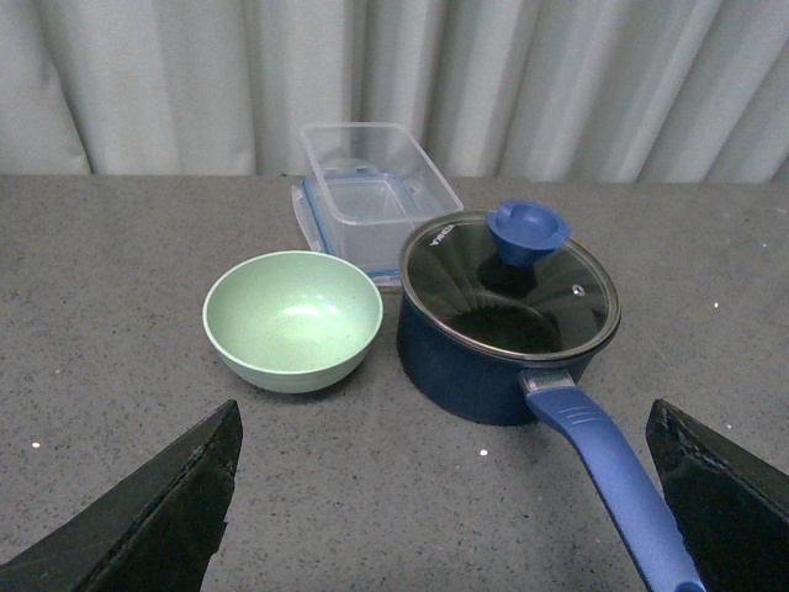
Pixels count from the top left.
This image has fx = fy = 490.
Laterally, the green bowl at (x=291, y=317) lies away from the gripper tips by ten centimetres to the left.
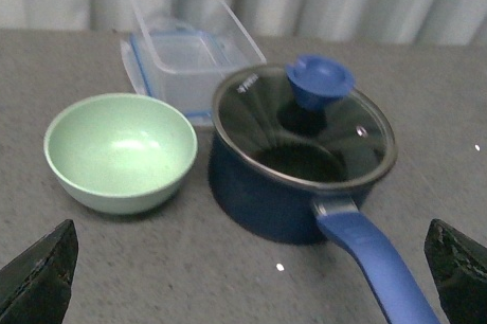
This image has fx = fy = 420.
Laterally, the green bowl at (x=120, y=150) lies away from the gripper tips by ten centimetres to the left.
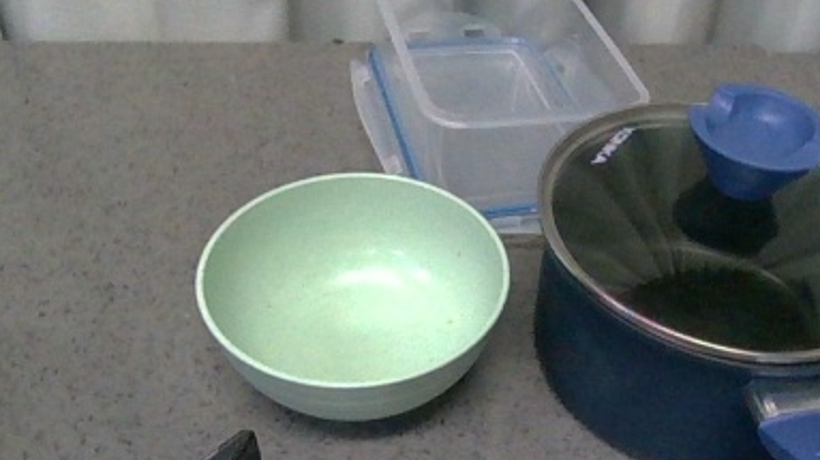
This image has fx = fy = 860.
Laterally, the green bowl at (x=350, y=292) lies away from the gripper tips by ten centimetres to the left.
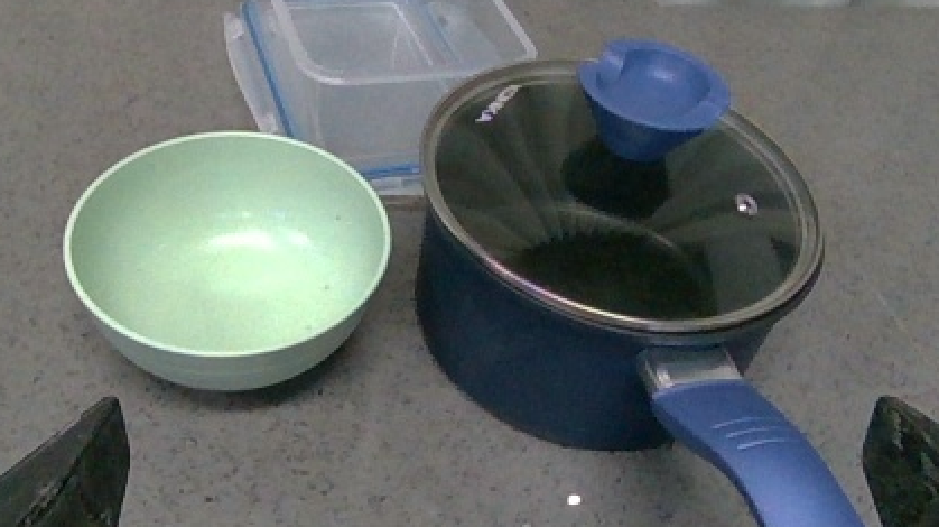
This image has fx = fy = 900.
Laterally, the green bowl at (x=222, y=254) lies away from the gripper tips by ten centimetres to the left.
